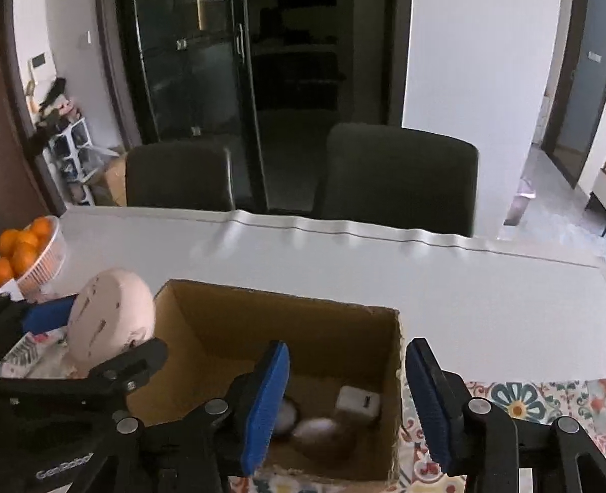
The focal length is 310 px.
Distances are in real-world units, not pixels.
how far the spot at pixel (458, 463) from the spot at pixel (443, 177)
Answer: 68.7 cm
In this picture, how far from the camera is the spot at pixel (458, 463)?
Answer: 5.4 cm
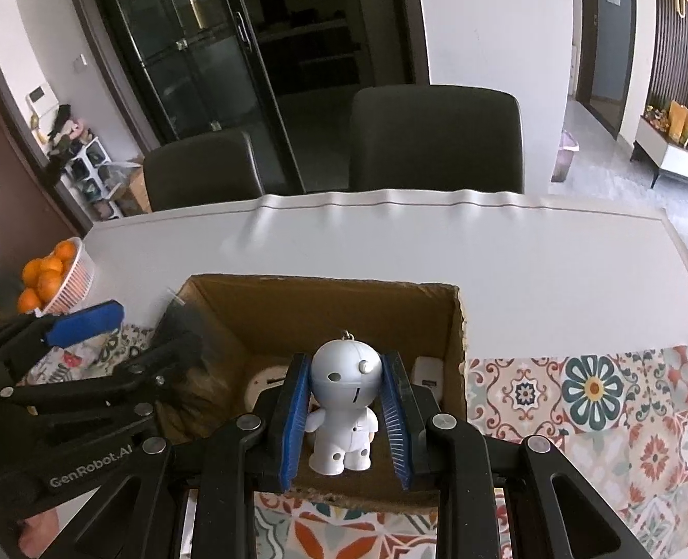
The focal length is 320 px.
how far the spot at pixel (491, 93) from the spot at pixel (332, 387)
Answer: 66.7 cm
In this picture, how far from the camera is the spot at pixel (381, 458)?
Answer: 26.9 cm
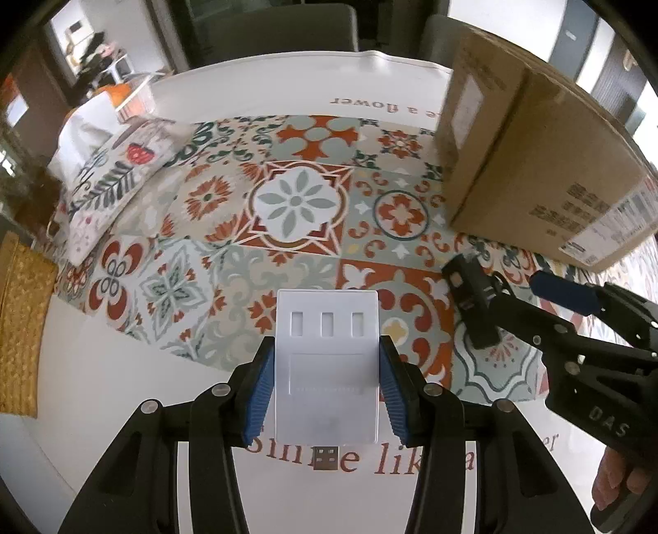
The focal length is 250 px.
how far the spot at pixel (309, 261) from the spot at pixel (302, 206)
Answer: 5.4 cm
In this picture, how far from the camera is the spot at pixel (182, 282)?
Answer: 19.4 cm
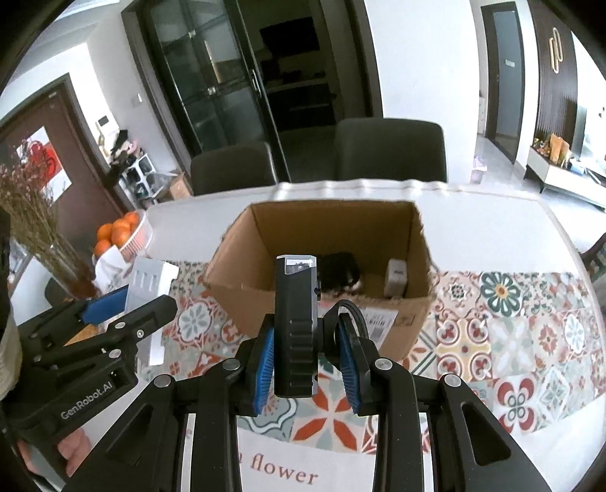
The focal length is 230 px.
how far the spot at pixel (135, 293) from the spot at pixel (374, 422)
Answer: 29.6 cm
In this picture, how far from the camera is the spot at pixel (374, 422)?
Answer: 23.6 cm
